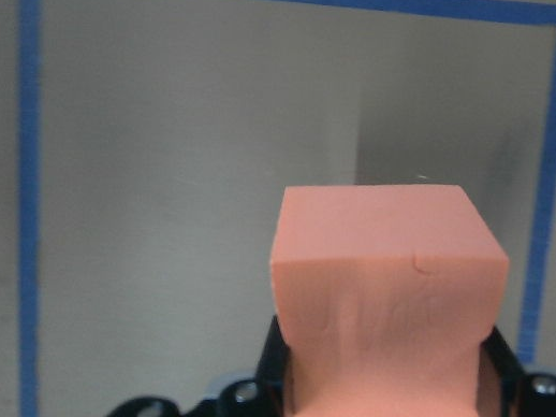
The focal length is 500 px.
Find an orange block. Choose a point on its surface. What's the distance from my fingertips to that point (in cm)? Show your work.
Where the fingertips would meet: at (379, 340), depth: about 16.0 cm
Orange block: at (389, 274), depth: about 12.2 cm
Ahead = object depth - fingertip depth = 12.2 - 16.0 = -3.8 cm
Right of the fingertips: about -0.1 cm
Down from the fingertips: about -3.0 cm
Total distance = sqrt(ahead^2 + right^2 + down^2) = sqrt((-3.8)^2 + (-0.1)^2 + (-3.0)^2) = 4.8 cm
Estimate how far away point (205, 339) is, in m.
0.240
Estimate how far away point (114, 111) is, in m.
0.226
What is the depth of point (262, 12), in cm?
22.1
